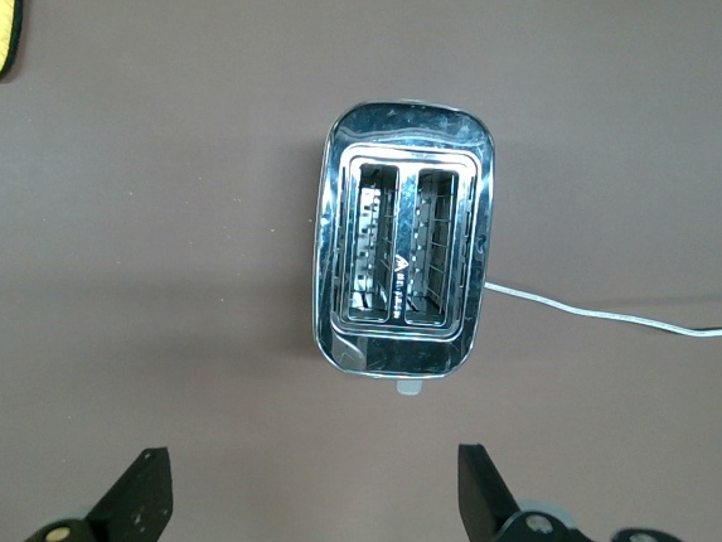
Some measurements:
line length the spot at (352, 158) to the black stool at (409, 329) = not found
chrome-topped toaster (x, y) = (405, 269)
depth at the spot at (342, 217) = 42.8 cm
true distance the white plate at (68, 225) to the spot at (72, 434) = no white plate visible
